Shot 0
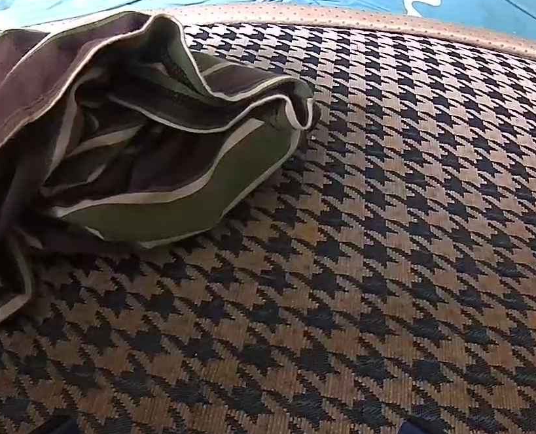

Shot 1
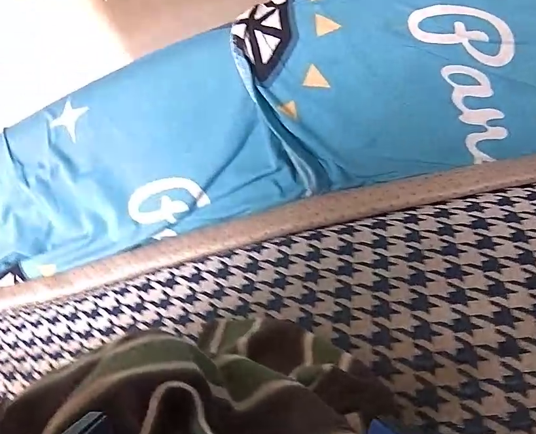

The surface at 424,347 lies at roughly 26.6cm from the camera.
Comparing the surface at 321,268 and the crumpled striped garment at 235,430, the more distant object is the surface at 321,268.
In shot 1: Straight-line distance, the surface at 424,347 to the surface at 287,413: 11.5cm.
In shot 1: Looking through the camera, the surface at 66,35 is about 93.9cm away.
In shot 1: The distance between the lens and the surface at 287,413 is 18.6cm.
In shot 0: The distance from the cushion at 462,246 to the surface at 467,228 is 1.5cm.
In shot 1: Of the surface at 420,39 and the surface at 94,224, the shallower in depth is the surface at 420,39.
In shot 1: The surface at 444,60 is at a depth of 36.4cm.
